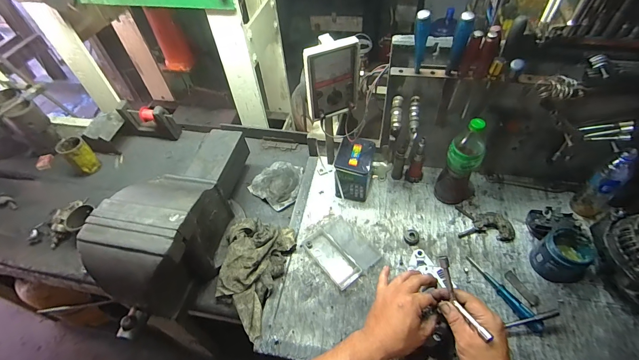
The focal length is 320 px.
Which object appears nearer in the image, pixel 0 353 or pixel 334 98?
pixel 334 98

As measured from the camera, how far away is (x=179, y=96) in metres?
2.616

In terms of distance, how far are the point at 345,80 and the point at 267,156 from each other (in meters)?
0.470

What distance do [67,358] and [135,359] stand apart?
1.105 feet

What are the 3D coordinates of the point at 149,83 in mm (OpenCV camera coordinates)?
(-912, -514, 1692)

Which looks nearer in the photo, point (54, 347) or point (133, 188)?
point (133, 188)

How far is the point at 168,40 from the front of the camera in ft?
3.866

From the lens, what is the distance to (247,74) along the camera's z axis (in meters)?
1.110

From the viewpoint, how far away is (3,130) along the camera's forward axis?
1.150 m

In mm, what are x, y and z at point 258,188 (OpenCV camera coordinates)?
(-197, 26, 1017)

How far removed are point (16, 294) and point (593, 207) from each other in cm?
200.5

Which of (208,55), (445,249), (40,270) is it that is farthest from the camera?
(208,55)

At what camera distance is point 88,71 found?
49.82 inches

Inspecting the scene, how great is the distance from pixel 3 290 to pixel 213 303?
108.3 centimetres

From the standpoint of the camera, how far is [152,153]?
3.765 feet

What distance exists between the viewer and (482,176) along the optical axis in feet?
3.143

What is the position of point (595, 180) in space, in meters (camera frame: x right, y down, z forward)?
(0.693, 0.002, 0.795)

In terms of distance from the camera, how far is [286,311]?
0.742 metres

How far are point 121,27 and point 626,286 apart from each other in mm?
1945

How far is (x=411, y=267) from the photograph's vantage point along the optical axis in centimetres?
67.5

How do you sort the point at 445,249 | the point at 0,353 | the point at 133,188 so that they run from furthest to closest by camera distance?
the point at 0,353 → the point at 445,249 → the point at 133,188

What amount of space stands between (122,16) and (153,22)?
1.361 ft

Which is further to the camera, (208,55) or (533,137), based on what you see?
(208,55)
